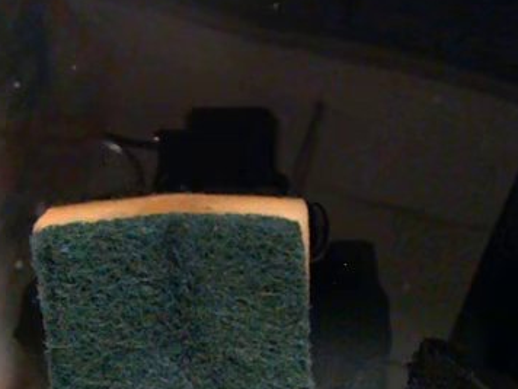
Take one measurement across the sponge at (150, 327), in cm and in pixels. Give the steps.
Physical size ≈ 5.1 cm
Edge pixels: (45, 331), (309, 323)
Size in pixels = √((309 - 45)² + (331 - 323)²) = 264 px
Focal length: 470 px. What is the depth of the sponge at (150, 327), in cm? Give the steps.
Depth = focal length × physical size / size in pixels = 470 × 5.1 / 264 = 9.1 cm
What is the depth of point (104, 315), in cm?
9.1
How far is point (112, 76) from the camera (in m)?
0.110
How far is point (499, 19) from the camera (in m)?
0.106
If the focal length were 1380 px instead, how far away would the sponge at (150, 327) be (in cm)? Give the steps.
Depth = focal length × physical size / size in pixels = 1380 × 5.1 / 264 = 26.7 cm
